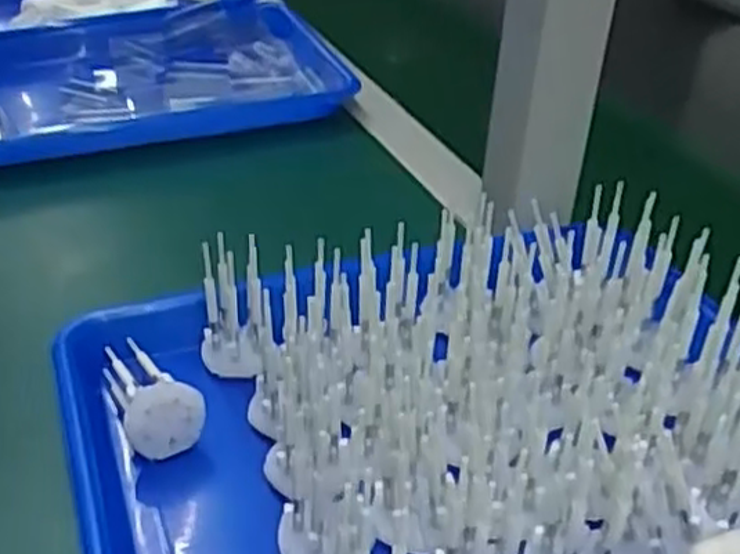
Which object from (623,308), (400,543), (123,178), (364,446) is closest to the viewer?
(400,543)

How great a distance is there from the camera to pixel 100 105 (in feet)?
2.477

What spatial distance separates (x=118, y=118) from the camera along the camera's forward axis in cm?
75.0

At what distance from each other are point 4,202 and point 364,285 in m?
0.335

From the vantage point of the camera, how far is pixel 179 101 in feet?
2.529

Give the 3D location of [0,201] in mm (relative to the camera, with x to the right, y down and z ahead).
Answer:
(-276, -58, 667)

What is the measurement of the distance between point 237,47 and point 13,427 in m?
0.396

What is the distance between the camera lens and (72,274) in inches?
25.63

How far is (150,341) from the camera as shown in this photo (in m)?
0.483

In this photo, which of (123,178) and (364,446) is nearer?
(364,446)

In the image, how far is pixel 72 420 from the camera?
0.429m

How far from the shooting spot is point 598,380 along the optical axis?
44.9 cm

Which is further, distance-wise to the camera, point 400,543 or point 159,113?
point 159,113

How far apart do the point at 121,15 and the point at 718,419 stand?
71.2 cm

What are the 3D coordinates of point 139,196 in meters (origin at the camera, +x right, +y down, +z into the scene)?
(-0.169, -0.059, 0.667)

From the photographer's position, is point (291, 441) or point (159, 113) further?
point (159, 113)

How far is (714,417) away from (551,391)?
68mm

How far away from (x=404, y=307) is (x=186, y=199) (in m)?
0.241

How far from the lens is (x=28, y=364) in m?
0.706

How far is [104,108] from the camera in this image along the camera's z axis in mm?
749

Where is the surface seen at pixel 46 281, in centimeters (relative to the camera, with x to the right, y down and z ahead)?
(-24.2, 0.2, 66.7)

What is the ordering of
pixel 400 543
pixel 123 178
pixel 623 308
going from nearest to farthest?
pixel 400 543 → pixel 623 308 → pixel 123 178

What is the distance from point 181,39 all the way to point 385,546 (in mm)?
624
